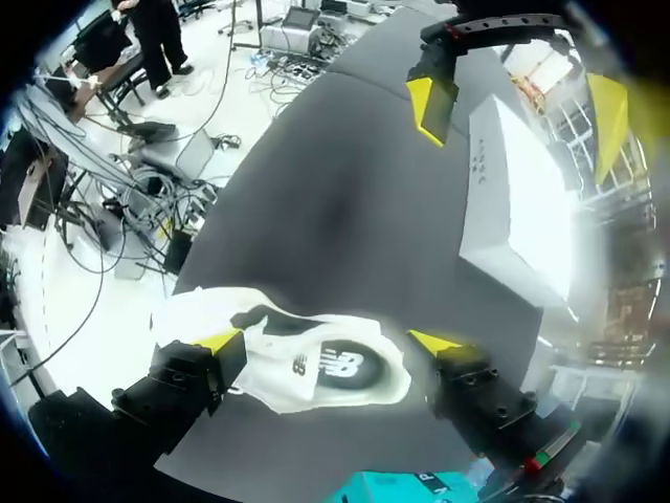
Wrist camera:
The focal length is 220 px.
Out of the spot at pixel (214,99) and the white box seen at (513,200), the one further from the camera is the spot at pixel (214,99).
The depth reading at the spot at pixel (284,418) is 9.3 in.
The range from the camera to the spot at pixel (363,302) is 10.9 in.
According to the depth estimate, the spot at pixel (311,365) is 6.6 in from the camera.
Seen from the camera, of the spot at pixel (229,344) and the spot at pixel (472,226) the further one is the spot at pixel (472,226).
